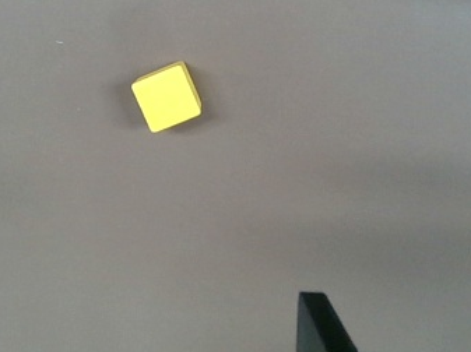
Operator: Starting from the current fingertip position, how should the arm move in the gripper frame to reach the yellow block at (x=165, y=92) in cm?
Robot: Right 0.1 cm / up 3.6 cm / forward 33.3 cm.
